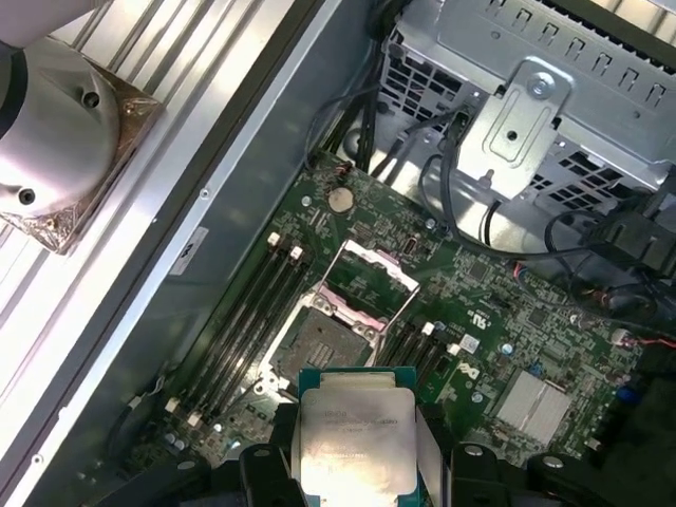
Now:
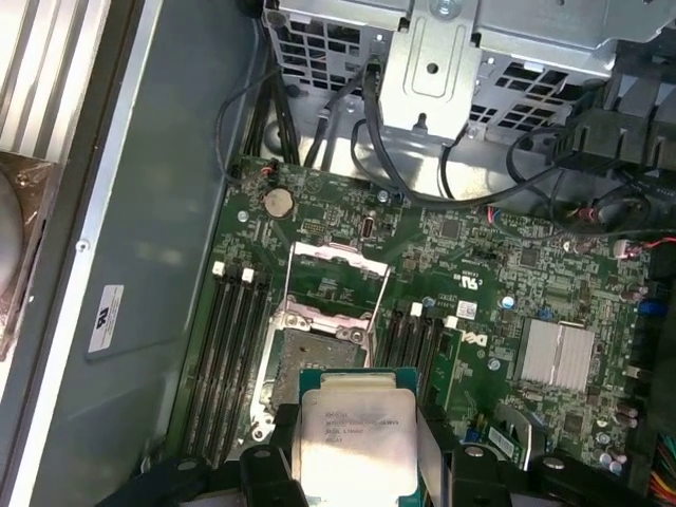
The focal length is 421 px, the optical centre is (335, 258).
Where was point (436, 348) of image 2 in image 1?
[433, 367]
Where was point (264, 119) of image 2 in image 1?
[349, 124]
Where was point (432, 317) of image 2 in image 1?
[439, 339]
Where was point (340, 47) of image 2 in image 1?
[439, 89]
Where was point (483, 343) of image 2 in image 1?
[473, 376]
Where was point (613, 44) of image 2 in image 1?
[668, 165]
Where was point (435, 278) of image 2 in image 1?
[451, 307]
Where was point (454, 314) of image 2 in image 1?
[458, 343]
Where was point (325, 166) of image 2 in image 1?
[389, 181]
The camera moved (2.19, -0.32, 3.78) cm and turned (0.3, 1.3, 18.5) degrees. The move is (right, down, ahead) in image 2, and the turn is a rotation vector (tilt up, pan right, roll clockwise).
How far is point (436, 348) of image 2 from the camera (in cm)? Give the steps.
In image 1: (433, 367)
Lens distortion: small
Corrected for the turn = (433, 367) rotated by (-0.3, -1.3, -18.5) degrees = (453, 334)
Shift in x = 453 - 436 = 17 px
Pixels from centre = 453 - 335 = 118 px
Depth = (focal length * move right - pixels from centre * move ahead) / shift = (421 * 2.19 - 118 * 3.78) / 17 = (921.99 - 446.04) / 17 = 475.95 / 17 = 28.0 cm
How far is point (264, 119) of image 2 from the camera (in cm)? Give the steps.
In image 1: (349, 124)
Lens distortion: small
Corrected for the turn = (349, 124) rotated by (-0.3, -1.3, -18.5) degrees = (297, 130)
Shift in x = 297 - 264 = 33 px
Pixels from centre = 297 - 335 = -38 px
Depth = (focal length * move right - pixels from centre * move ahead) / shift = (421 * 2.19 - (-38) * 3.78) / 33 = (921.99 - (-143.64)) / 33 = 1065.63 / 33 = 32.3 cm
